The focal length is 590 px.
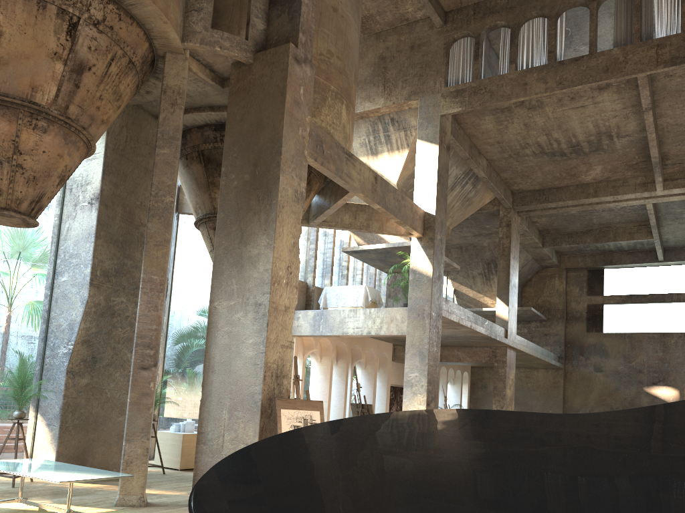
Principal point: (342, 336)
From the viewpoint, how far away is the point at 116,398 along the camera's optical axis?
10272mm

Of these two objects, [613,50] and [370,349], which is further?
[370,349]

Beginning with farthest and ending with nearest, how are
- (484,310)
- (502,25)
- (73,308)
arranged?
(484,310) → (502,25) → (73,308)

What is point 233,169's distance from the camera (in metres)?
8.45

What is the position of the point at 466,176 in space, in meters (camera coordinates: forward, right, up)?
(18.81, 3.97, 5.12)

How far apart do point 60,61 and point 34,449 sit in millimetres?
5971

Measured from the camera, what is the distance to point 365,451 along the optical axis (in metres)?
1.34

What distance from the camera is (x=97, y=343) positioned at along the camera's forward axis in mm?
9791

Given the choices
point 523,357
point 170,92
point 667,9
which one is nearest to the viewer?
point 170,92

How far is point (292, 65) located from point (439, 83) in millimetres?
7632

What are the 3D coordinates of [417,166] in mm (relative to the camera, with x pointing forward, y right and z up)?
(14730, 1886, 4246)

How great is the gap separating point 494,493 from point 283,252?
7.25 metres

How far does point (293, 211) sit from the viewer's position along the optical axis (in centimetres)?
824

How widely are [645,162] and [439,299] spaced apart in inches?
342

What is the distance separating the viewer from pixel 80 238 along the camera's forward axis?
974 centimetres

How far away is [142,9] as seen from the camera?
7.49 metres

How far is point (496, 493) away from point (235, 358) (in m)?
7.15

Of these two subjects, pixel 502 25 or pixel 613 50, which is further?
pixel 502 25

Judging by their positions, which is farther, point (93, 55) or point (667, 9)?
point (667, 9)

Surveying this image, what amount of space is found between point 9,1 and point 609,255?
26.5 metres

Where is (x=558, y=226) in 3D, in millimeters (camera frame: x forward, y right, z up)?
(24311, 8949, 4519)

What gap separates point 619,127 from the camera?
51.7ft

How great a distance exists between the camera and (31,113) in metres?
7.24
